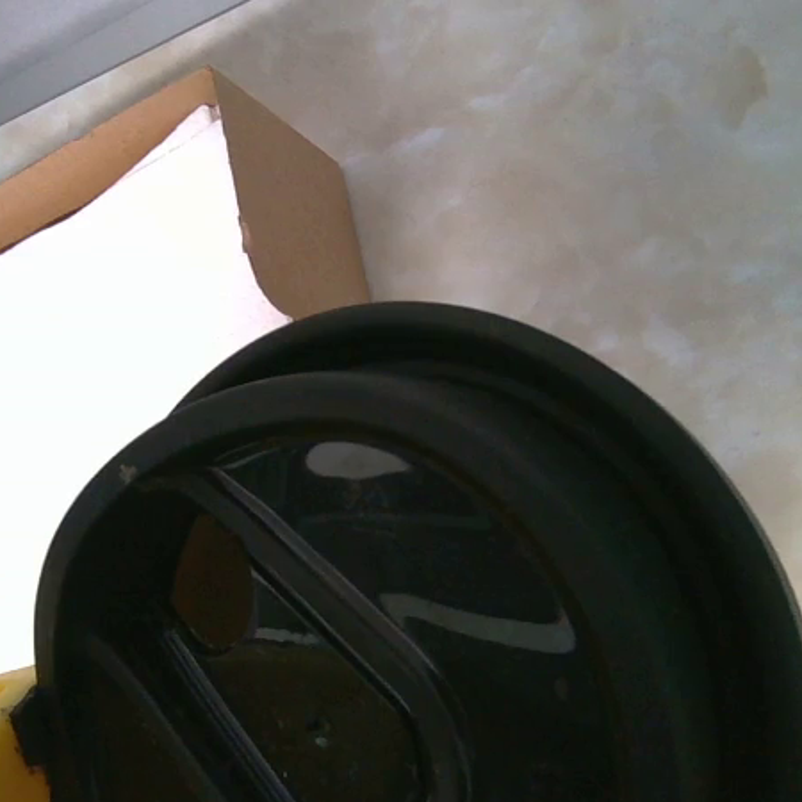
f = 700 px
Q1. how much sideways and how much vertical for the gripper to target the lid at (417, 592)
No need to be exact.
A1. Right 1 mm, then up 30 mm.

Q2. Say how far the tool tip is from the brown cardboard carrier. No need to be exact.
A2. 120 mm.

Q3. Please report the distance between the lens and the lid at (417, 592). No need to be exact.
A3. 66 mm.

